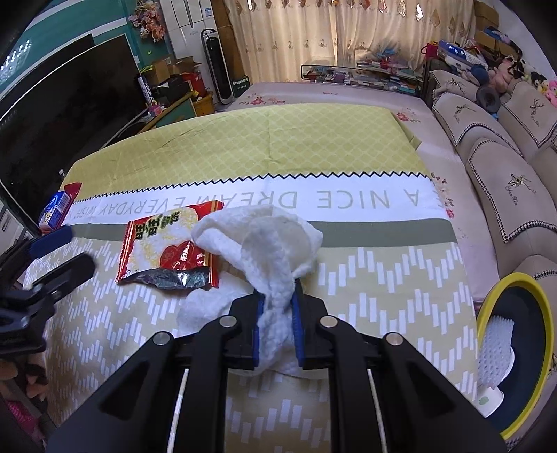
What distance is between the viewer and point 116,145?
0.274 m

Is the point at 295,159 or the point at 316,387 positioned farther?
the point at 295,159

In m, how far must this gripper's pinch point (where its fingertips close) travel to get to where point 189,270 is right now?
0.059

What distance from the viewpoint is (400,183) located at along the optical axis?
0.549 feet

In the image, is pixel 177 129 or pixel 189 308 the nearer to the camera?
pixel 189 308

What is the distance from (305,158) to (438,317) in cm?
17.8

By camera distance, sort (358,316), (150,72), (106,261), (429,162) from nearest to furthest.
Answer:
(358,316), (106,261), (429,162), (150,72)

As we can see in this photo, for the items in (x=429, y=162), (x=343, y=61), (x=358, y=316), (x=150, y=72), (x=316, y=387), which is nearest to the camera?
(x=316, y=387)

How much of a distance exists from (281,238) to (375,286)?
0.254 ft

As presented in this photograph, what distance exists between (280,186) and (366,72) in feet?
7.549

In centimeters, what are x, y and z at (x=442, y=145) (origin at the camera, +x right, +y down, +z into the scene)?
(107.5, -54.1, 100.2)

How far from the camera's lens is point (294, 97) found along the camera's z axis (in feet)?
5.129

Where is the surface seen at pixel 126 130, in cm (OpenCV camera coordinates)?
(-122.2, -79.7, 129.7)

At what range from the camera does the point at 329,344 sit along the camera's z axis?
0.063 m

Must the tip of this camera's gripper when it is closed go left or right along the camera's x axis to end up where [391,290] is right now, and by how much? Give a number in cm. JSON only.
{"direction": "right", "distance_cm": 7.5}

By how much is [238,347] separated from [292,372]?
0.200 ft

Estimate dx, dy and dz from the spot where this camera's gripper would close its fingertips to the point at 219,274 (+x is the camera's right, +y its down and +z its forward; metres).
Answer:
(-0.038, -0.007, 0.003)

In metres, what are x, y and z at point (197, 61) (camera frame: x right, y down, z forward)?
(-0.819, -1.732, 1.601)

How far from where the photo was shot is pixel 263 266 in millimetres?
94

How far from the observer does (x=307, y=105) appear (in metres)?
0.232

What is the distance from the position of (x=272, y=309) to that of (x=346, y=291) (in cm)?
6.2

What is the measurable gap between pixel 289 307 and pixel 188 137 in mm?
247

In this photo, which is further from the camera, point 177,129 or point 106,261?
point 177,129

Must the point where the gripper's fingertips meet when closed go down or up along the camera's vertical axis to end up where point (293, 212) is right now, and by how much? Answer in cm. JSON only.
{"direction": "up", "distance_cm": 4.9}

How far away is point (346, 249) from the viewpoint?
146mm

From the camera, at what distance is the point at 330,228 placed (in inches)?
6.17

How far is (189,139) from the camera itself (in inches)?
9.50
